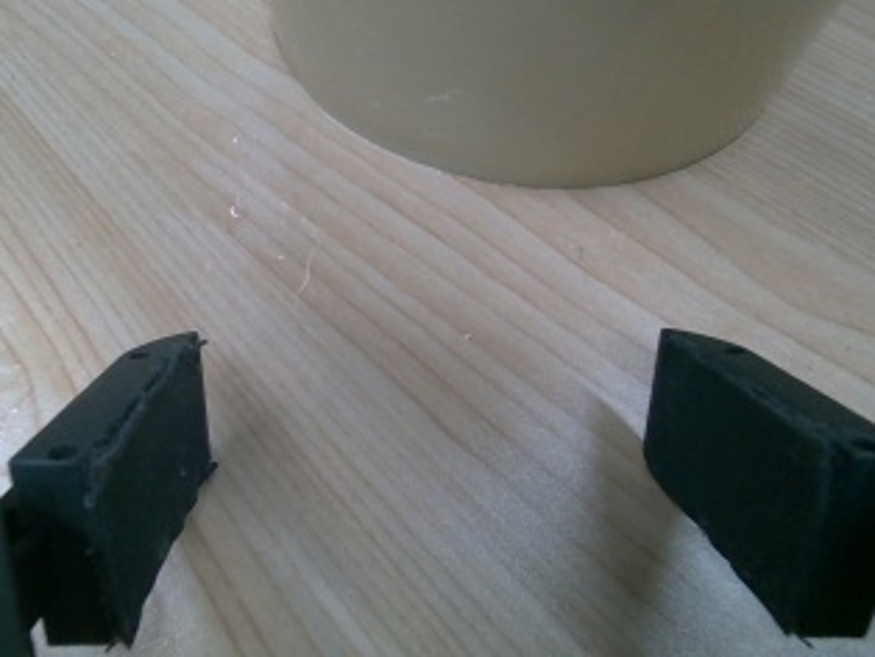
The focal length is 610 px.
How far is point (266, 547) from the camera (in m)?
0.10
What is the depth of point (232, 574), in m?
0.09
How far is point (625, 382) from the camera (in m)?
0.11
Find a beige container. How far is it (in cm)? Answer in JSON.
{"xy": [541, 87], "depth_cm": 11.1}
